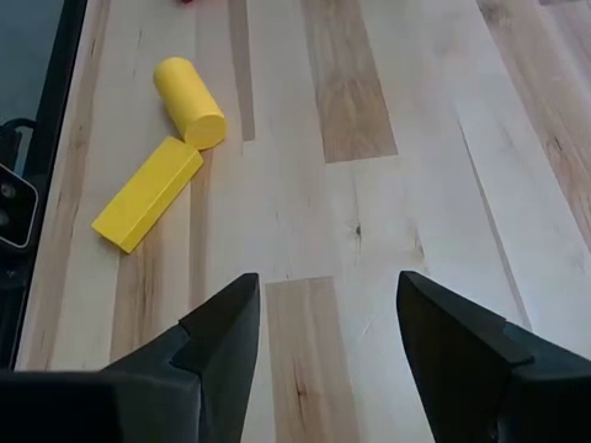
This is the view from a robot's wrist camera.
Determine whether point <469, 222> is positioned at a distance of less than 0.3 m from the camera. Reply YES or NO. YES
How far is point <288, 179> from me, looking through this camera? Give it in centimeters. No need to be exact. The depth is 25 cm.
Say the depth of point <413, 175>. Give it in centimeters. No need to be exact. About 25 cm.
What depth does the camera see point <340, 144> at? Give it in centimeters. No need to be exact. Looks like 26 cm.
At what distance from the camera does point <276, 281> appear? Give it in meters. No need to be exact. Maybe 0.22 m.
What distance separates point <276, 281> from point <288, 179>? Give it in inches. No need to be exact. Estimated: 3 in.
